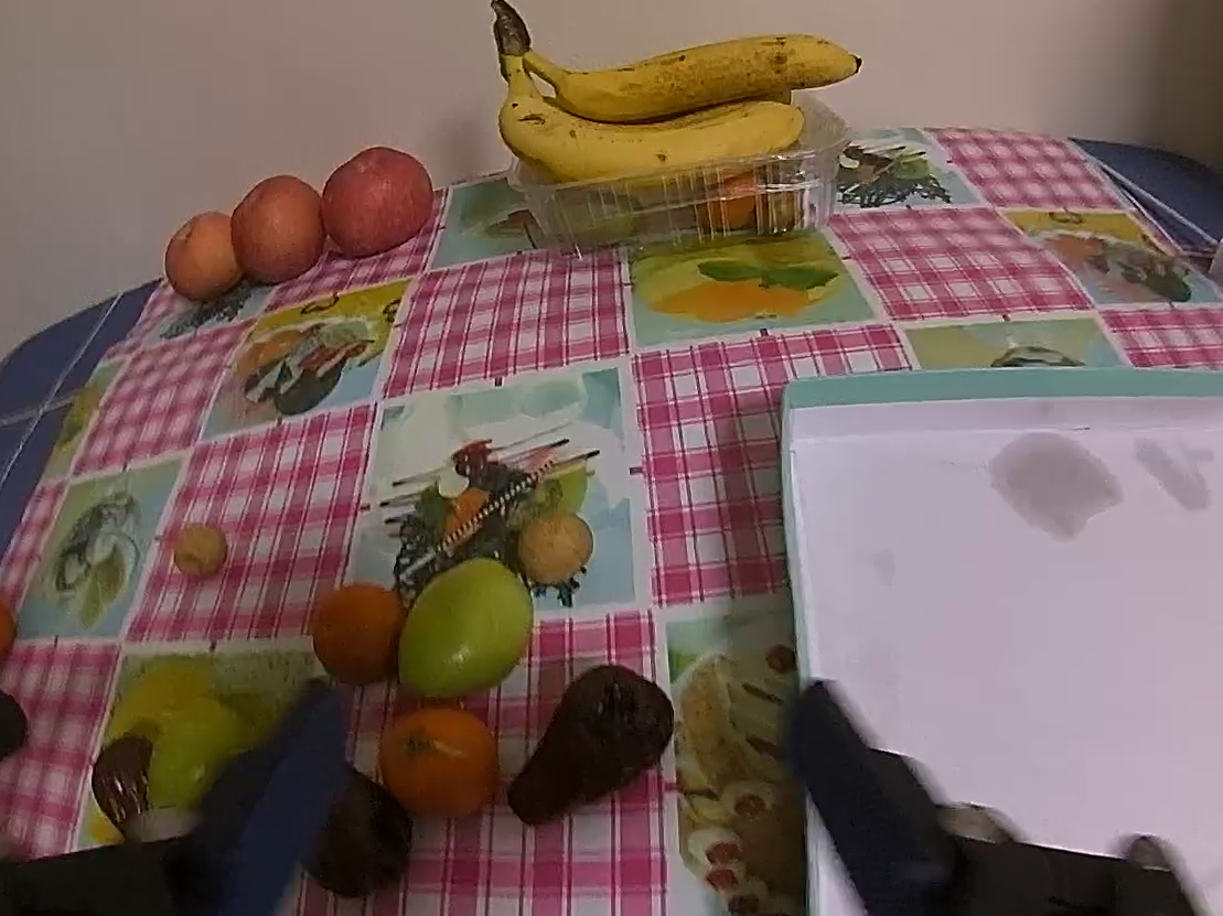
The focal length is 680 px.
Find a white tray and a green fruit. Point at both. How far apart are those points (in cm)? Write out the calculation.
White tray: pixel (1118, 599), depth ≈ 17.7 cm
Green fruit: pixel (469, 624), depth ≈ 20.0 cm
Offset across the image ≈ 22.5 cm
Depth offset = 20.0 - 17.7 = 2.3 cm
Straight-line distance = √(offset across the image² + depth offset²) = √(22.5² + 2.3²) = 22.6 cm
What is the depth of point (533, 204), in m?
0.340
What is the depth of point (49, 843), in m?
0.209
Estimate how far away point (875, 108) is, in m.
0.401
